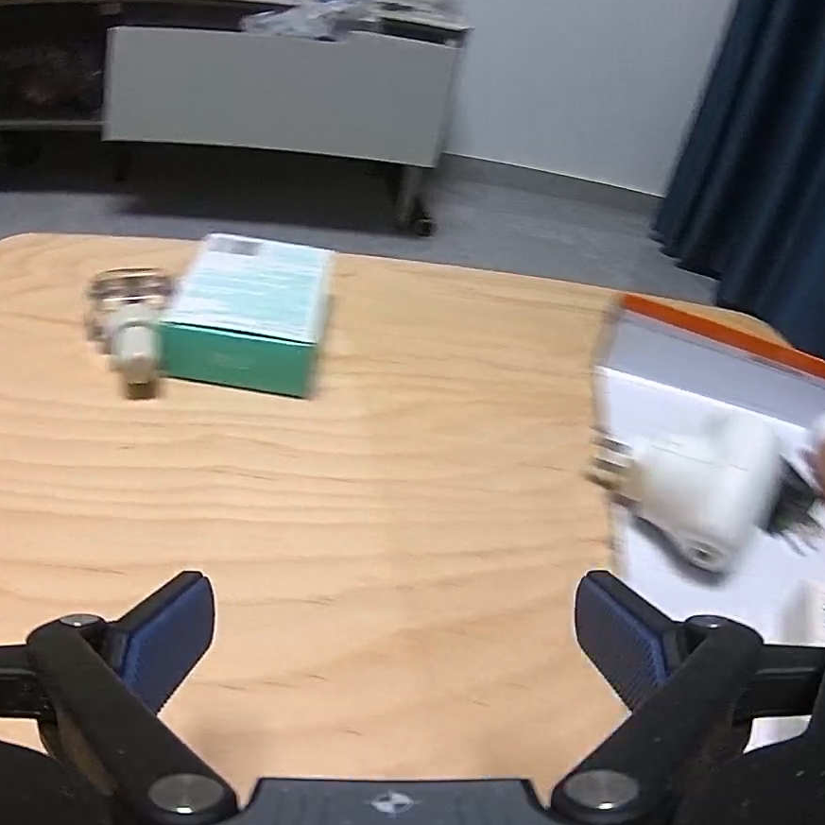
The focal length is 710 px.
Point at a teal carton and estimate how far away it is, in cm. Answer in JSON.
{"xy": [245, 319], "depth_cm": 32.2}
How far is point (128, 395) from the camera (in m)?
0.313
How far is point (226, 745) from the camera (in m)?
0.199
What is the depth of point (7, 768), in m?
0.057
